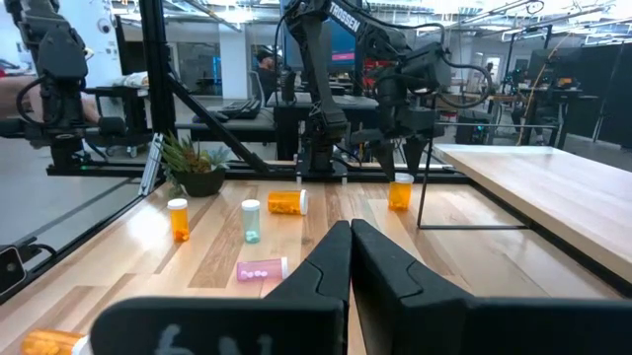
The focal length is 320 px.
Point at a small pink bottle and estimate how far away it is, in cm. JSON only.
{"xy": [267, 269], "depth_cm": 42.9}
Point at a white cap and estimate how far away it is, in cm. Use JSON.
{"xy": [179, 203], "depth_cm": 50.1}
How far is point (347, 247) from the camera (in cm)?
8.3
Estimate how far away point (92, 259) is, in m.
0.46
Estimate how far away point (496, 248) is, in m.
0.52
